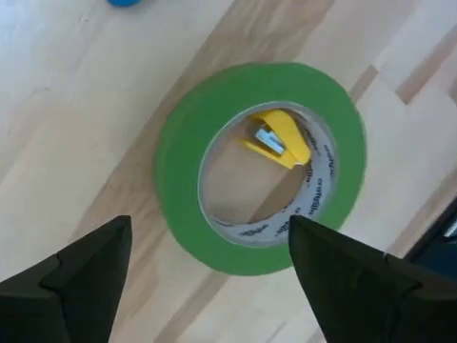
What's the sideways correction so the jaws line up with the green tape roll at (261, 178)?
Taken left-right from the claw, the green tape roll at (261, 178) is located 3.7 cm right.
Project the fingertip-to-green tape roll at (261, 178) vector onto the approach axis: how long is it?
The gripper's remaining advance to be level with the green tape roll at (261, 178) is 8.2 cm.
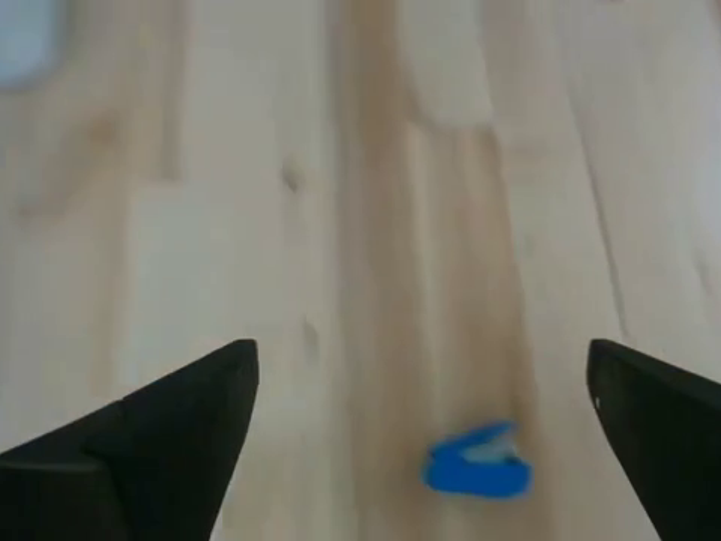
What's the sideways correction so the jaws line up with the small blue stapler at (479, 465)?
Taken left-right from the claw, the small blue stapler at (479, 465) is located 2.7 cm right.
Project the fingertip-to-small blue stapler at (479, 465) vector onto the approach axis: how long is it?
The gripper's remaining advance to be level with the small blue stapler at (479, 465) is 5.1 cm.
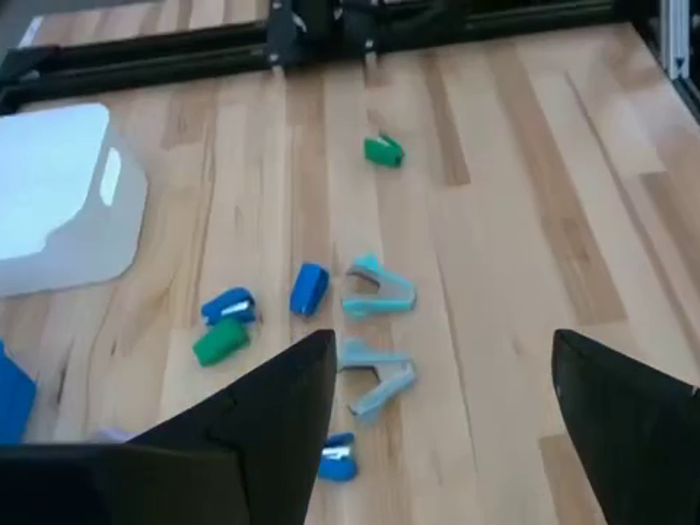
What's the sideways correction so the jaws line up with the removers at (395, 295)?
Taken left-right from the claw, the removers at (395, 295) are located 1.7 cm left.
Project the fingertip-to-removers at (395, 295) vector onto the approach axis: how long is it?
The gripper's remaining advance to be level with the removers at (395, 295) is 24.3 cm.
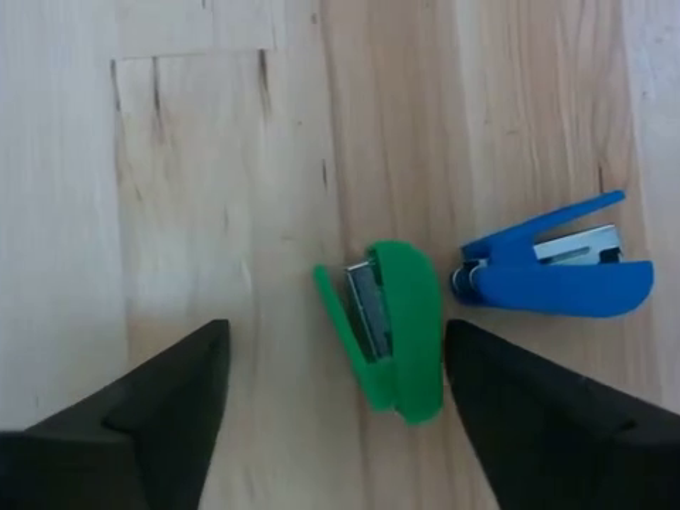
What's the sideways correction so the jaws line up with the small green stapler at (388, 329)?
Taken left-right from the claw, the small green stapler at (388, 329) is located 0.9 cm right.
